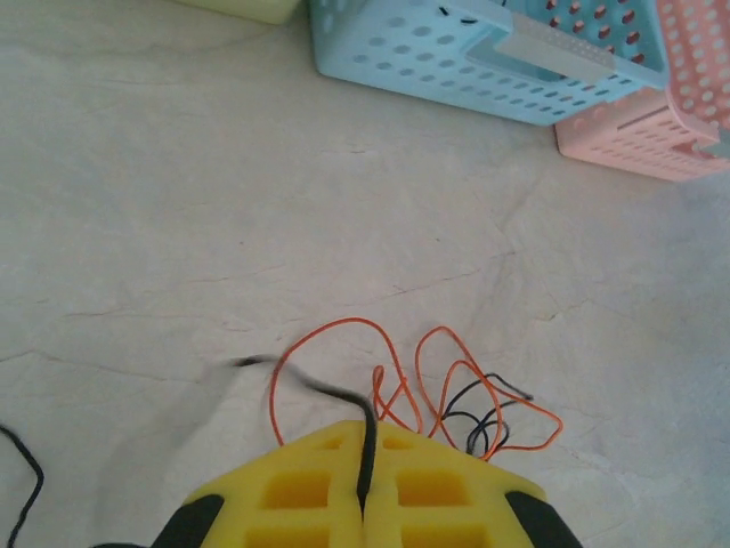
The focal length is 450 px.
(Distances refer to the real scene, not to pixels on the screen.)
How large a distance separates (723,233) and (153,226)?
56.3 centimetres

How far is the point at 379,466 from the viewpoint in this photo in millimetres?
70

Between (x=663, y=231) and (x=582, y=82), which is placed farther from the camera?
(x=663, y=231)

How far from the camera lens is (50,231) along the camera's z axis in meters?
0.165

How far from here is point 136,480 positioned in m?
0.165

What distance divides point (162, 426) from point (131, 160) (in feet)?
0.355

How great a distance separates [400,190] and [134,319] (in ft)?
0.502

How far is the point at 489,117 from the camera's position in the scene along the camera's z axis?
307 millimetres

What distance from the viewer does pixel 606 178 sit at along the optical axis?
0.373 m

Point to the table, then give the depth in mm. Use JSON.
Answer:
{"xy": [172, 228], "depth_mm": 188}

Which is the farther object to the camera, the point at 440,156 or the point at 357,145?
the point at 440,156

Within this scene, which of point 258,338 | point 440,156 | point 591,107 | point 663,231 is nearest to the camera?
point 258,338

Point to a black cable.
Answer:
(333,395)

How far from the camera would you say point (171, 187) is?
19.1 cm

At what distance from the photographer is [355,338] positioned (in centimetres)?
22.3

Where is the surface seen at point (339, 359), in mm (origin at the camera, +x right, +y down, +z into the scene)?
(-9, 40, 217)

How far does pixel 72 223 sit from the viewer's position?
169 mm

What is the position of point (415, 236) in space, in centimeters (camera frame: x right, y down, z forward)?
(3.2, -2.2, 25.5)

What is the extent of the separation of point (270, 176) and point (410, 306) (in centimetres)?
10.0
